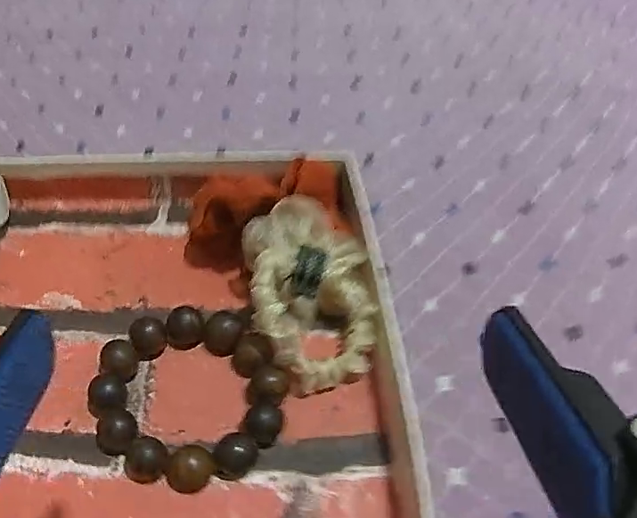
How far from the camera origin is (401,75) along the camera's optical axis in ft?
1.556

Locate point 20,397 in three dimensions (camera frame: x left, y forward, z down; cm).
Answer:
(5.6, 9.3, 2.9)

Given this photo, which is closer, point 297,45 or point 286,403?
point 286,403

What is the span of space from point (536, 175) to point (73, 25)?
19.62 inches

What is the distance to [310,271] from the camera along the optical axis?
0.902ft

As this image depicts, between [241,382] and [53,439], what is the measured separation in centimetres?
9.6

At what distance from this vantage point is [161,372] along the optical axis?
26.6 centimetres

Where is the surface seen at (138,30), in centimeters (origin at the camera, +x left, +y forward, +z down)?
(18.8, 51.9, -23.6)

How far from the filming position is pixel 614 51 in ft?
1.788

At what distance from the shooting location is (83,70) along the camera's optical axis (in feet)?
1.504

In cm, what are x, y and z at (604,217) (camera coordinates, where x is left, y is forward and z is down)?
(-20.5, 35.6, -2.1)

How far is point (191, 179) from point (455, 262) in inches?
6.79

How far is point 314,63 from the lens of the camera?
483mm

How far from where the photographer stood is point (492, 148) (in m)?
0.406

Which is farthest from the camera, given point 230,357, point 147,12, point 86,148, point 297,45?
point 147,12

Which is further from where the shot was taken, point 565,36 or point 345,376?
point 565,36

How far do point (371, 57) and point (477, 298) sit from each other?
286 millimetres

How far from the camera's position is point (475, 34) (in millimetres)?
548

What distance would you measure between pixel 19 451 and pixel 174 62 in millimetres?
372

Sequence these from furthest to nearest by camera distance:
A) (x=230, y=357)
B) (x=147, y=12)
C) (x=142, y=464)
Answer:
(x=147, y=12)
(x=230, y=357)
(x=142, y=464)

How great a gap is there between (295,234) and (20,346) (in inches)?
7.43

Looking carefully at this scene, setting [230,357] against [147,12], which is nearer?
[230,357]

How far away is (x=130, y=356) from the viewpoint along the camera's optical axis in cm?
25.2
